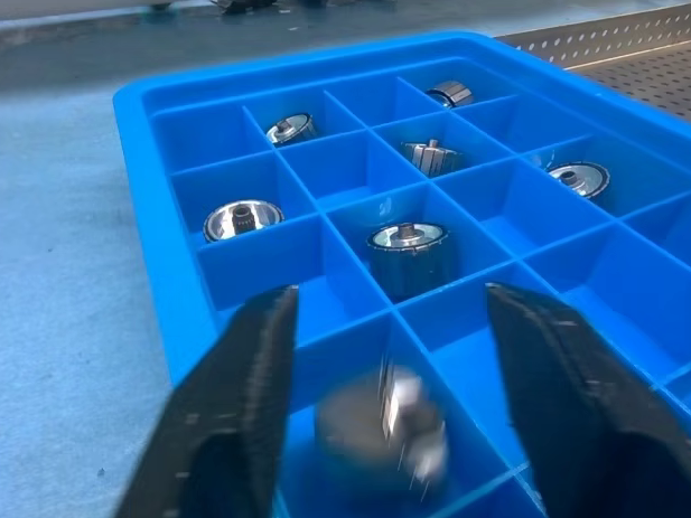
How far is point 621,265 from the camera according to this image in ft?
0.577

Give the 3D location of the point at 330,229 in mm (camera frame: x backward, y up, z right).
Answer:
(-170, 11, -5)

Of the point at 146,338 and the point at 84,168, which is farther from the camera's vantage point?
the point at 84,168

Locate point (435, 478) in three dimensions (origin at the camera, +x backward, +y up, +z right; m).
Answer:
(-0.112, -0.056, 0.023)

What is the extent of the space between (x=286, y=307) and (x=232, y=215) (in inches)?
4.35

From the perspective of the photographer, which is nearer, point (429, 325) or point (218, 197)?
point (429, 325)

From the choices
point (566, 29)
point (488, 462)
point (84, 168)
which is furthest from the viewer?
point (566, 29)

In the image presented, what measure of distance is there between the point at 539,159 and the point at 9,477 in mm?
247

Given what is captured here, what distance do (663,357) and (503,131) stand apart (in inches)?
6.11

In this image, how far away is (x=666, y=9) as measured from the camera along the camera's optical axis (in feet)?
1.403

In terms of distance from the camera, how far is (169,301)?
0.124 m

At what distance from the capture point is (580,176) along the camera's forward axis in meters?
0.211

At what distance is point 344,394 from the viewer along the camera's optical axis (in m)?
0.121

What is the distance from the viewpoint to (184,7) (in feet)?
1.839

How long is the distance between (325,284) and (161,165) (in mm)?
82

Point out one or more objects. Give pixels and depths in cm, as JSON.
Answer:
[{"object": "blurred roller", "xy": [382, 427], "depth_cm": 11.2}]

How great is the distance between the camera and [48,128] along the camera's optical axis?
315mm

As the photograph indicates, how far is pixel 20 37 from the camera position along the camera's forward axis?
0.471 metres
